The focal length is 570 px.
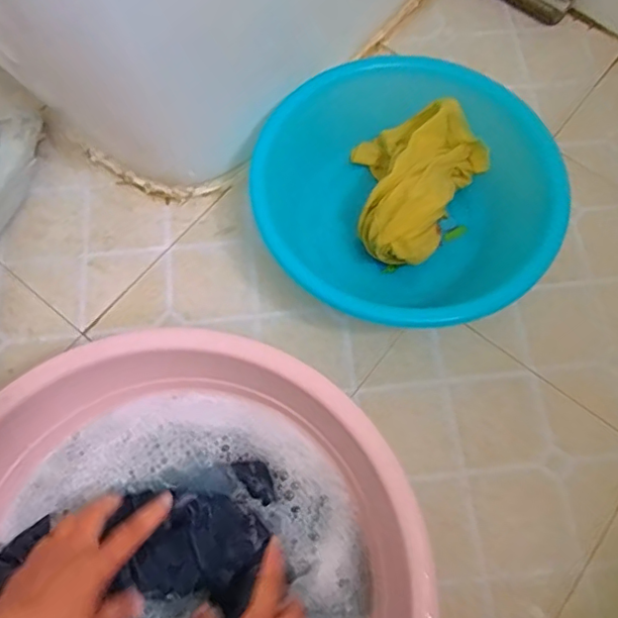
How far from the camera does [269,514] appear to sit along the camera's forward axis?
0.52 m

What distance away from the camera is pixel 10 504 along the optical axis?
0.52 m

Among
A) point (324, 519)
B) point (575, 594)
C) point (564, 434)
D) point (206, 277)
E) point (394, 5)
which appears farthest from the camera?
point (394, 5)

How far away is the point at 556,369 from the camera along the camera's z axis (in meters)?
0.69

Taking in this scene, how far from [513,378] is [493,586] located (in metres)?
0.23

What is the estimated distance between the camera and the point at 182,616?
1.618 ft

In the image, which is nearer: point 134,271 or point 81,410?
point 81,410

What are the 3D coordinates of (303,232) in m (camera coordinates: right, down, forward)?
(-0.007, -0.094, 0.703)

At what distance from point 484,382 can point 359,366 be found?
0.489 ft

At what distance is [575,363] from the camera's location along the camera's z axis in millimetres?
697

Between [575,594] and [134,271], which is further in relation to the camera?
[134,271]

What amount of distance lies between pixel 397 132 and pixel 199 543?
22.14 inches

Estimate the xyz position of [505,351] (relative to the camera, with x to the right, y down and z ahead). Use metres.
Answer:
(0.238, 0.052, 0.691)

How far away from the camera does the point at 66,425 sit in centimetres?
53.7

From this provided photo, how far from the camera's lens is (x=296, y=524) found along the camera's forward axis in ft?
1.70

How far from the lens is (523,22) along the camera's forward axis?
89.7cm

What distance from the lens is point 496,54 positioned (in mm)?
872

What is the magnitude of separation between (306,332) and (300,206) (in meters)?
0.16

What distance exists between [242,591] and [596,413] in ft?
1.47

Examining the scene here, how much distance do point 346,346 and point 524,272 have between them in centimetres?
21.7

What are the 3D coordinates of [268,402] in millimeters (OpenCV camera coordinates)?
(-40, 91, 556)

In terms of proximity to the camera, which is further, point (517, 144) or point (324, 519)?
point (517, 144)

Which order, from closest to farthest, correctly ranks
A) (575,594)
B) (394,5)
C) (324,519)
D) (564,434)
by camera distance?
(324,519) → (575,594) → (564,434) → (394,5)
